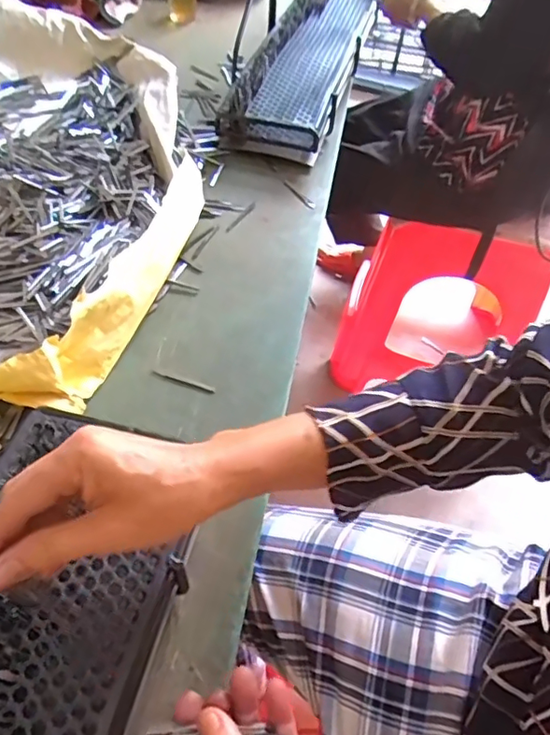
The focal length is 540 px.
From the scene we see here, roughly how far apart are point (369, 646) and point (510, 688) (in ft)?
0.36

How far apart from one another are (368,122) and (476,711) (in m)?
1.04

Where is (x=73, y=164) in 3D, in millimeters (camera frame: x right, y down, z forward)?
(-262, -263, 688)

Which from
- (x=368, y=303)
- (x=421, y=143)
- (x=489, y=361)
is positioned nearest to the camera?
(x=489, y=361)

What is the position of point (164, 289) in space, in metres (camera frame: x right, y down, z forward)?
(-0.125, -0.088, 0.604)

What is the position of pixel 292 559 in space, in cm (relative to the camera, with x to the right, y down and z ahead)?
(1.6, 17.1, 48.1)

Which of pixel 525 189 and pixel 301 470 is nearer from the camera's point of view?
pixel 301 470

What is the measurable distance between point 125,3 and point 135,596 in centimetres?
121.0

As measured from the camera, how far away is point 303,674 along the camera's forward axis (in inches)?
17.71

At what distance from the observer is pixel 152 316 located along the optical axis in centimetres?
57.8

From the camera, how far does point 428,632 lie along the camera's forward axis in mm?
422

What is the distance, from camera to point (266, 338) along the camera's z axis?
0.57 m

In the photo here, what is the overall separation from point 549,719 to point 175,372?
15.25 inches

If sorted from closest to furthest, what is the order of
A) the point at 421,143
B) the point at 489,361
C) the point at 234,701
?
the point at 234,701 < the point at 489,361 < the point at 421,143

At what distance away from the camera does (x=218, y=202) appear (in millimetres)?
709

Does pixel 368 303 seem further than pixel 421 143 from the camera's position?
Yes

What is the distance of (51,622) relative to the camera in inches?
12.95

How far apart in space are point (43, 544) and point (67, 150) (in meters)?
0.60

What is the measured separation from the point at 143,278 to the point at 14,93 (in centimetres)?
54.2

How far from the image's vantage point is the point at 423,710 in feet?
1.29

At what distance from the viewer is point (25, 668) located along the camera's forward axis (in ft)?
1.02

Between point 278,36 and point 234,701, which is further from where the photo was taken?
point 278,36

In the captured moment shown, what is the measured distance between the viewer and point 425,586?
44.4 centimetres
